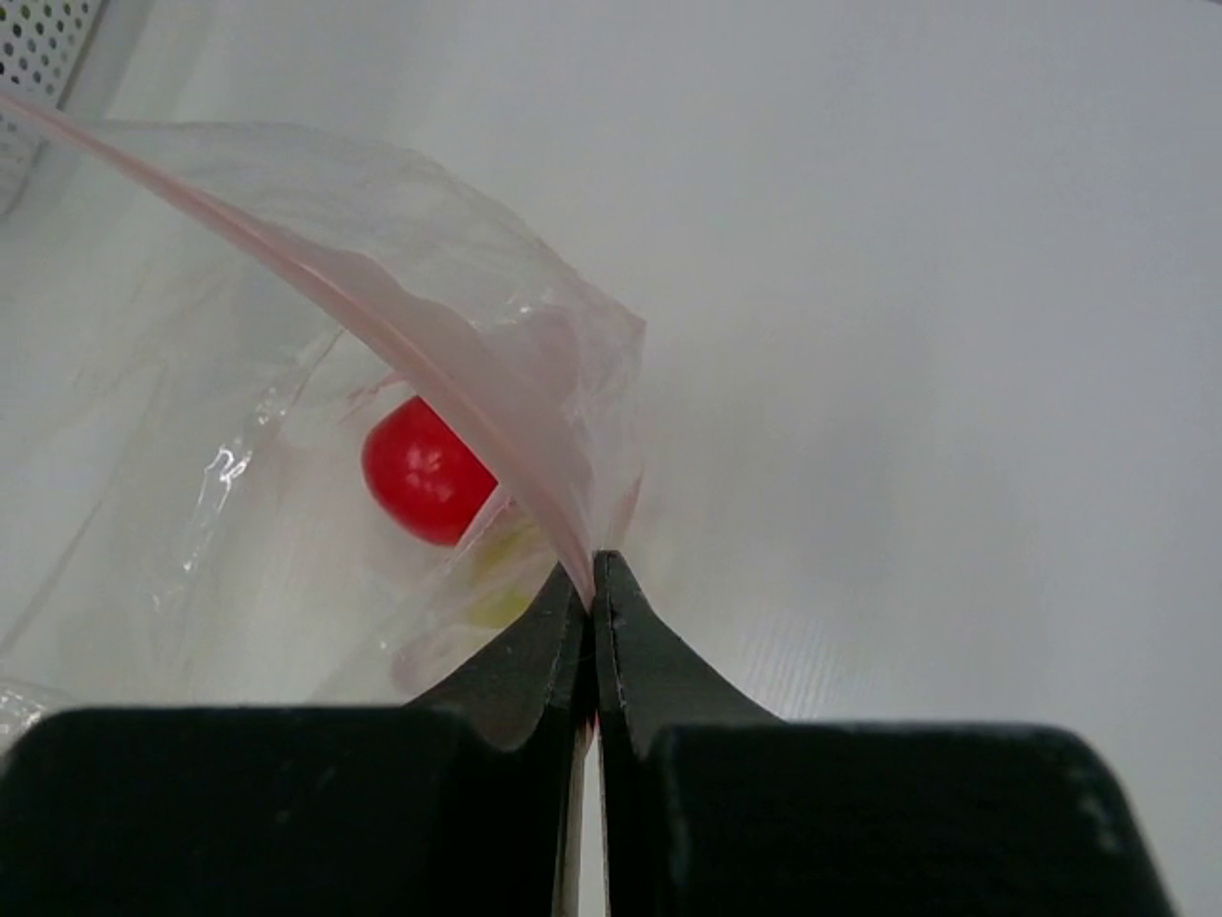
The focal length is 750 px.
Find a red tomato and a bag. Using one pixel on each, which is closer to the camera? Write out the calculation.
Red tomato: pixel (426, 478), depth ≈ 33.0 cm
Bag: pixel (235, 568), depth ≈ 39.0 cm
Depths: 33.0 < 39.0
Closer to the camera: red tomato
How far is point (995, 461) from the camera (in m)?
0.397
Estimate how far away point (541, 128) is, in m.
0.437
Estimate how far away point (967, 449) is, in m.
0.398
